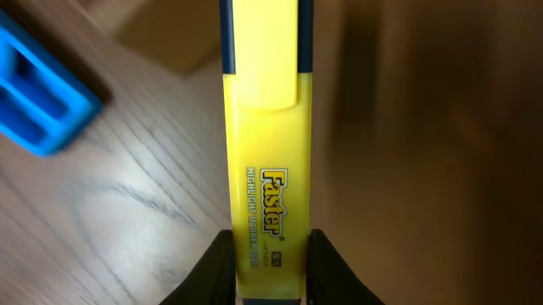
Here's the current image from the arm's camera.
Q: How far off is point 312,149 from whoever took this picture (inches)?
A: about 8.0 inches
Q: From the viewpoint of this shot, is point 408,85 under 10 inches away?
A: yes
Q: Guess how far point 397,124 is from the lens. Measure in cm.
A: about 20.0 centimeters
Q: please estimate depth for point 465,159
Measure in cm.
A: about 20.4 centimeters
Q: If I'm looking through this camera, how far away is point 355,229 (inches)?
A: about 8.2 inches
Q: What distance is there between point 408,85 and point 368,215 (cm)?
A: about 10.0 centimeters
